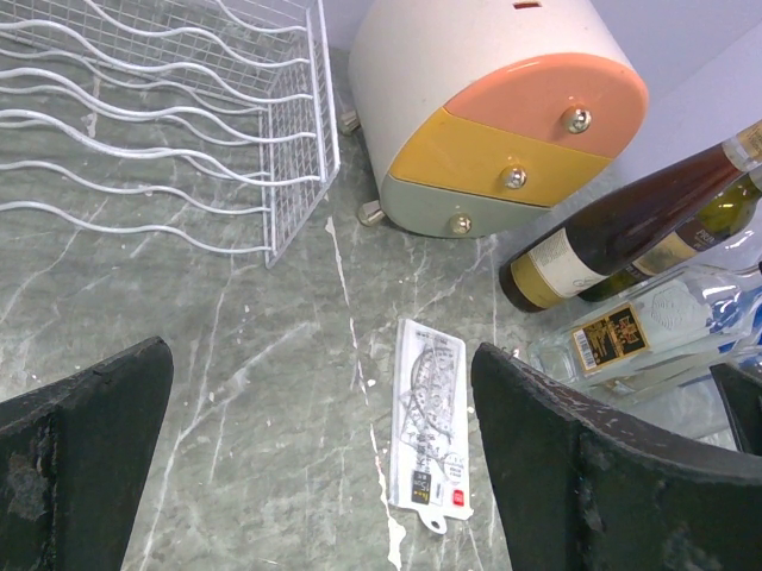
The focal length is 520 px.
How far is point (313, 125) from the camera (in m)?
0.396
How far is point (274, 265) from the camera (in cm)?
47.1
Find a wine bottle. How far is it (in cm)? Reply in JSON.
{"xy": [625, 223], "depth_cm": 48.7}
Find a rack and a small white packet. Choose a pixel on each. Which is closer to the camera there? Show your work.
Rack: pixel (207, 68), depth ≈ 53.4 cm
Small white packet: pixel (429, 470), depth ≈ 44.5 cm
Compare the depths: 44.5 < 53.4
Answer: small white packet
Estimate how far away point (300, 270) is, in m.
0.481
